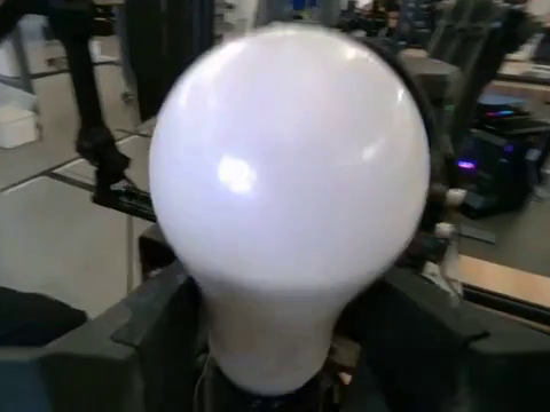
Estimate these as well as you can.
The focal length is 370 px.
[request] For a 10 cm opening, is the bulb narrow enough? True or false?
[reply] True
